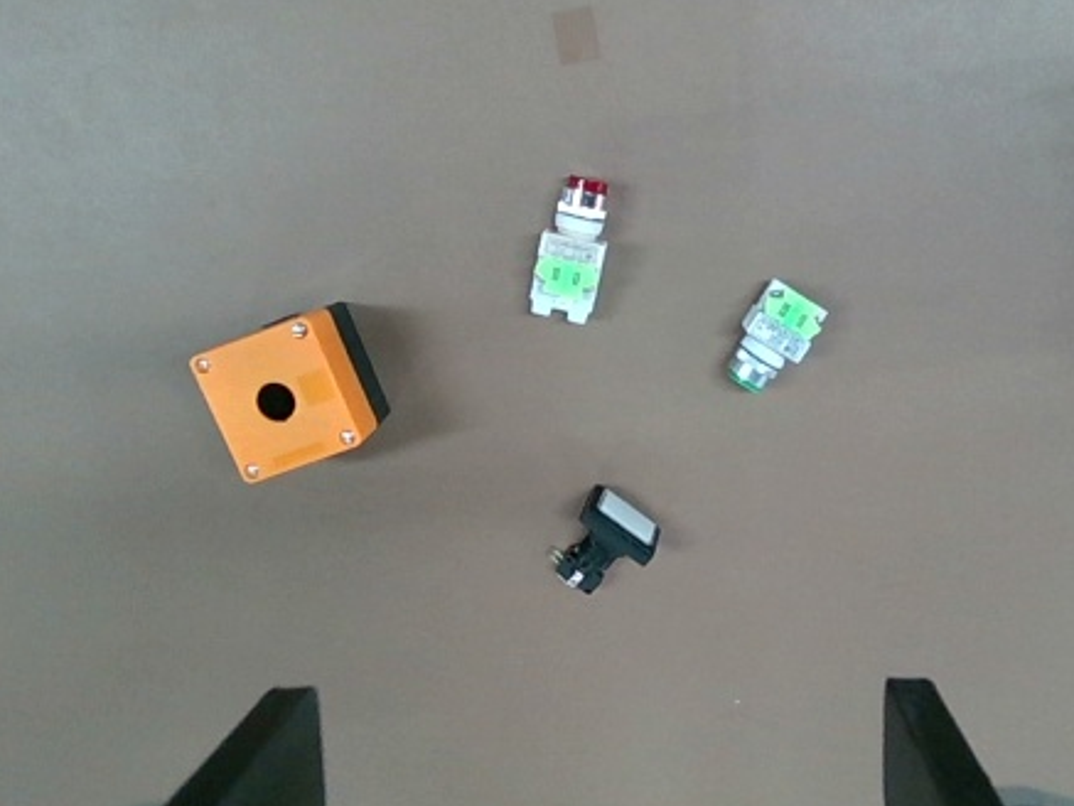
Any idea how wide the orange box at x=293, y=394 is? 3.4 inches.
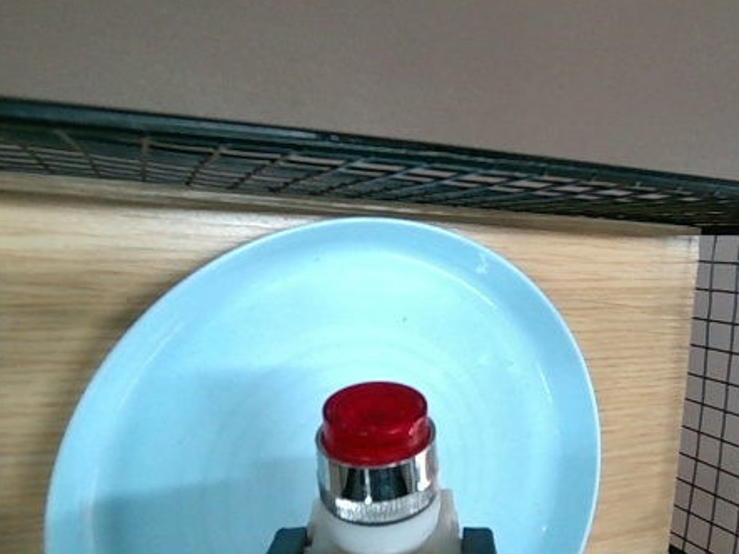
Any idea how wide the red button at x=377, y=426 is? 0.9 inches.
